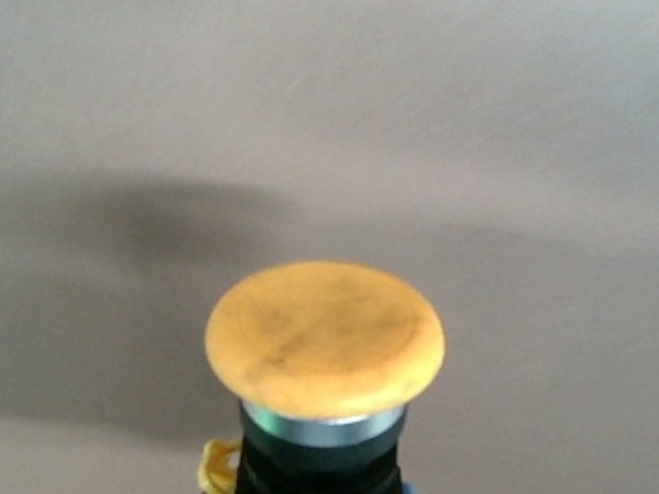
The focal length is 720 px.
Operator: Does this frame include the button?
Robot: Yes
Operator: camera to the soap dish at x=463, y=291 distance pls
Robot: No soap dish in this image
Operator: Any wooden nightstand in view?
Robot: No
